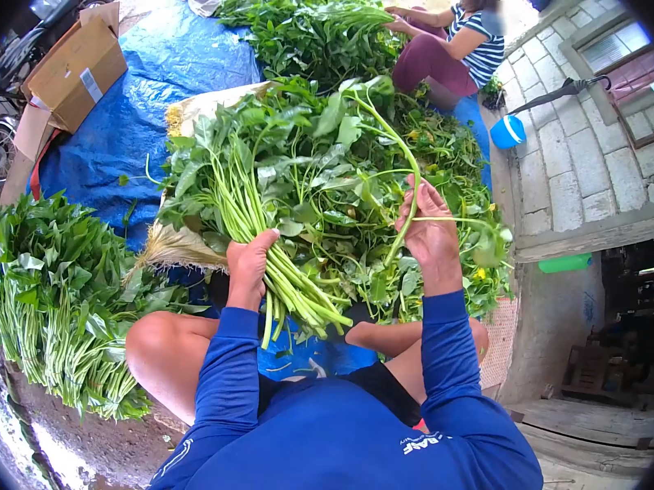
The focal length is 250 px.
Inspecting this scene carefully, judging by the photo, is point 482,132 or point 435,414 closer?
point 435,414

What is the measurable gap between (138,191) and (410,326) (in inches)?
37.76

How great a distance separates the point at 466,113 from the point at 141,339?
1777 mm

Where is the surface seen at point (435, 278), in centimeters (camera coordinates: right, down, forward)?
(17.7, 5.4, 38.4)

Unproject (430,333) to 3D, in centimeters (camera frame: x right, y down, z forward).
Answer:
(17.7, 14.9, 38.4)

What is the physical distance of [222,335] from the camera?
34.7 cm

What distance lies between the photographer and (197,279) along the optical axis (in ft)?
2.246

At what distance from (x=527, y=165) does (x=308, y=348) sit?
163.3 centimetres

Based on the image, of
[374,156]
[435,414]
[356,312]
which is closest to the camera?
[435,414]

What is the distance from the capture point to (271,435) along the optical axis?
9.68 inches

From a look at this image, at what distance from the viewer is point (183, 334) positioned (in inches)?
13.48

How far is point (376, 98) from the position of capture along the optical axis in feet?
3.155

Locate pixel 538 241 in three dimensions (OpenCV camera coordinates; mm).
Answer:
(1128, -29, 987)

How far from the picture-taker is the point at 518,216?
3.849 feet

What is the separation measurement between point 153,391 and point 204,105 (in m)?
0.865

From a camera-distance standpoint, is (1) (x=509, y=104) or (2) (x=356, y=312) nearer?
(2) (x=356, y=312)

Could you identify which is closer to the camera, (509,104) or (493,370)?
(493,370)

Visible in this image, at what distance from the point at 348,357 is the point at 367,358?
0.231ft

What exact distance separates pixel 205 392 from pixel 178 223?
436 mm

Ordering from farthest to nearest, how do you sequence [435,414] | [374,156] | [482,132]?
[482,132]
[374,156]
[435,414]

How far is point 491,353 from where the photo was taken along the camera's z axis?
1.002 meters

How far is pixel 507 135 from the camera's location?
1.301 metres

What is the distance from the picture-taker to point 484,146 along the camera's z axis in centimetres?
117.3
